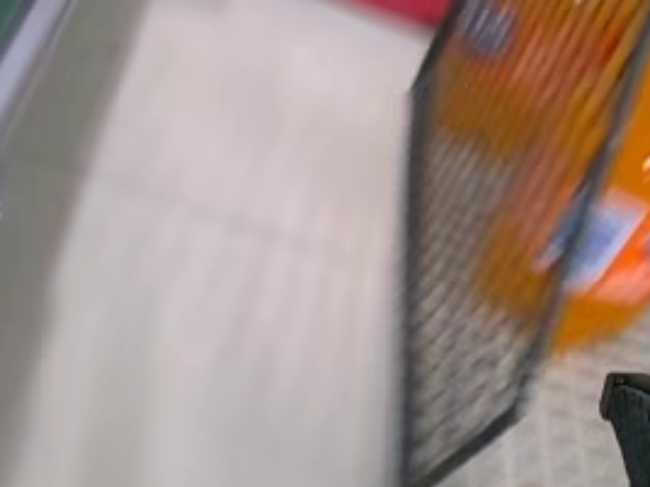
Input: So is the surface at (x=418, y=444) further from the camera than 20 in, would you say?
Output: no
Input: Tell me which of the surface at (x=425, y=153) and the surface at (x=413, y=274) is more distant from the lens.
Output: the surface at (x=425, y=153)
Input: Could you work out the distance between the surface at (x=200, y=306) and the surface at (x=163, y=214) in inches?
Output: 1.8 in
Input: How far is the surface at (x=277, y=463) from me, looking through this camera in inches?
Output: 10.3 in
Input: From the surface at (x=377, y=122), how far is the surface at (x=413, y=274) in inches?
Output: 4.0 in
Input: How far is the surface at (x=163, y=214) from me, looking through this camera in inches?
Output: 13.1 in
